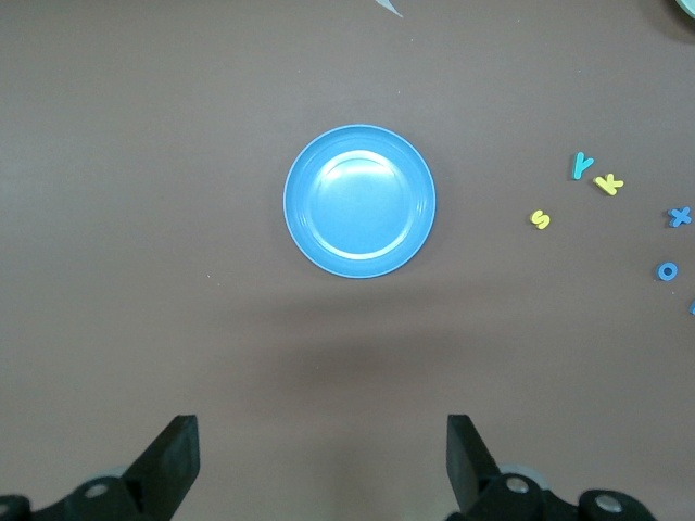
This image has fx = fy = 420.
Question: Taking depth into account, what's the distance between the surface at column 519, row 288 and the surface at column 22, row 275?
A. 238 mm
B. 707 mm
C. 1219 mm
D. 410 mm
Answer: B

Question: Tell me the distance from the viewpoint to the surface at column 418, row 482.
A. 632 mm
B. 113 mm
C. 201 mm
D. 357 mm
Answer: A

Question: Distance of the surface at column 422, row 351 from the lens?
A. 599 mm
B. 2832 mm
C. 276 mm
D. 1303 mm
Answer: A

Question: Give me the range from the camera to the surface at column 22, row 275.
A. 1907 mm
B. 3402 mm
C. 1069 mm
D. 600 mm
Answer: D

Question: I need to know: is the surface at column 339, row 188 over 1200 mm from the camera?
A. Yes
B. No
Answer: B

Question: The surface at column 519, row 288: less than 1000 mm from camera?
A. No
B. Yes
Answer: B

Question: How long would a straight line from the surface at column 422, row 351 to the surface at column 339, row 188 be?
A. 564 mm
B. 257 mm
C. 117 mm
D. 53 mm
Answer: B

